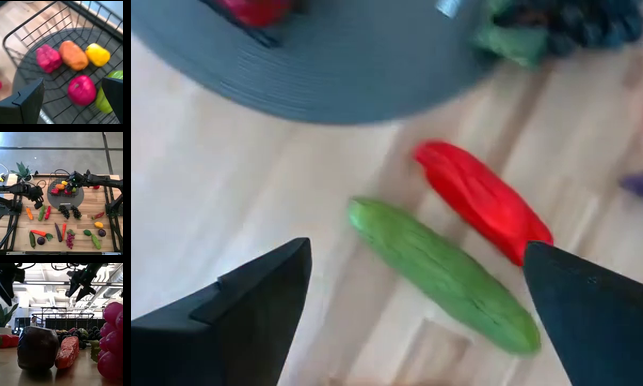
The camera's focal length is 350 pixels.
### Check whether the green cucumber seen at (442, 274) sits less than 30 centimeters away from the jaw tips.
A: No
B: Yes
B

